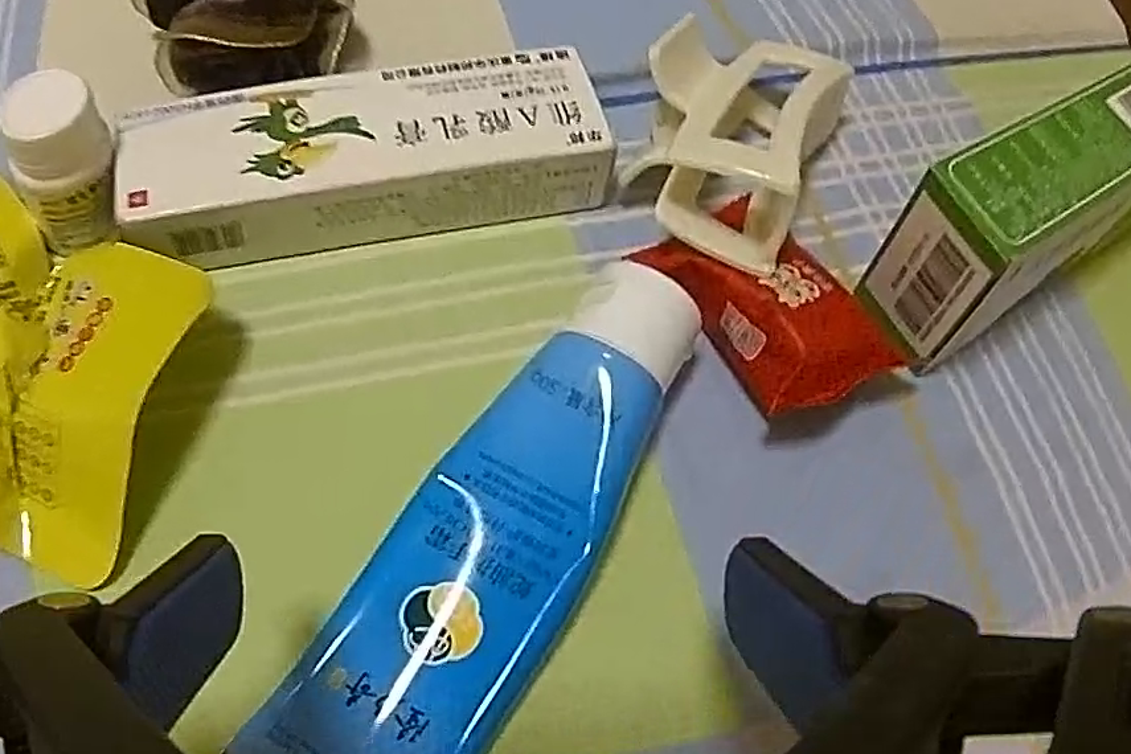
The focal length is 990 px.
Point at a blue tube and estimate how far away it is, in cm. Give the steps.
Pixel: (455, 610)
Edges: (414, 495), (572, 611)
Size in the image = √((572 − 414)² + (611 − 495)²) = 196 px
True size ≈ 4.1 cm
Distance from the camera = focal length × true size ÷ size in the image = 990 × 4.1 ÷ 196 = 20.7 cm
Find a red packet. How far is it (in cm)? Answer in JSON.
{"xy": [793, 336], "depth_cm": 21.8}
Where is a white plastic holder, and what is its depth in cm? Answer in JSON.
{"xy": [705, 97], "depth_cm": 24.3}
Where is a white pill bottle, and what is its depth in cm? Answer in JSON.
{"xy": [58, 139], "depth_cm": 21.7}
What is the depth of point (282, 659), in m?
0.20
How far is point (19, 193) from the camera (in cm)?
25.1
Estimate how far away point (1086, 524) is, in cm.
22.2
